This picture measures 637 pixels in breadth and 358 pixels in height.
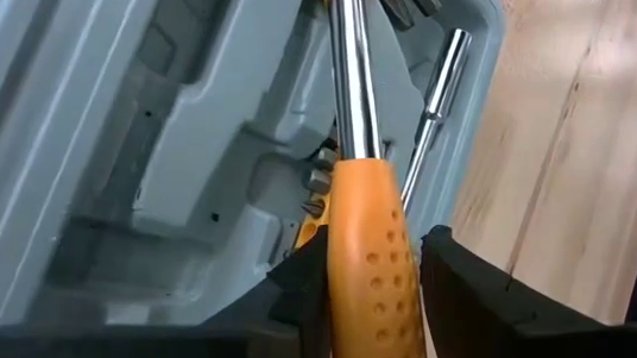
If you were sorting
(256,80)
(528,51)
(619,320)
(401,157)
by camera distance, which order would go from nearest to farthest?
1. (256,80)
2. (401,157)
3. (528,51)
4. (619,320)

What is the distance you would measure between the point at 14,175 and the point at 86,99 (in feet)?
0.061

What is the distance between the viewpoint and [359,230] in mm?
82

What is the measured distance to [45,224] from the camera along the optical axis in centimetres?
7.6

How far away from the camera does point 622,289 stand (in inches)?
13.04

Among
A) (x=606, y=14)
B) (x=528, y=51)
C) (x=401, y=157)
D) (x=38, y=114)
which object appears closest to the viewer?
(x=38, y=114)

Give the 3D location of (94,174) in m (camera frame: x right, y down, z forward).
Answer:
(-0.048, -0.001, 0.086)

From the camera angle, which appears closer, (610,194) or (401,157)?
(401,157)

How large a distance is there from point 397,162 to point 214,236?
6.5 centimetres

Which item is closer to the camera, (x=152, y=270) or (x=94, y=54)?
(x=94, y=54)

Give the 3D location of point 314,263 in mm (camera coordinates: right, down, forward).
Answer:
(-1, 18, 81)

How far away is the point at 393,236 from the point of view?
0.083 meters

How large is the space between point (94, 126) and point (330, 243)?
53mm

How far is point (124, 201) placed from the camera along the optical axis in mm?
91

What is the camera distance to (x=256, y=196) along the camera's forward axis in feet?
0.375

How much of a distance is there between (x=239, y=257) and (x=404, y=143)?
0.067 meters

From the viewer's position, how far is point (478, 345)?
6.6cm

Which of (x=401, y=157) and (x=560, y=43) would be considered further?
(x=560, y=43)

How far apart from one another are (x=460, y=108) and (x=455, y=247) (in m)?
0.073

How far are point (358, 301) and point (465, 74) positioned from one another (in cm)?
10.6

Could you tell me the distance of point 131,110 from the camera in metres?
0.089

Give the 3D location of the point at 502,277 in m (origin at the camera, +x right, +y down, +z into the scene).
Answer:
(0.035, 0.019, 0.072)

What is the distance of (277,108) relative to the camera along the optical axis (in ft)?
0.366
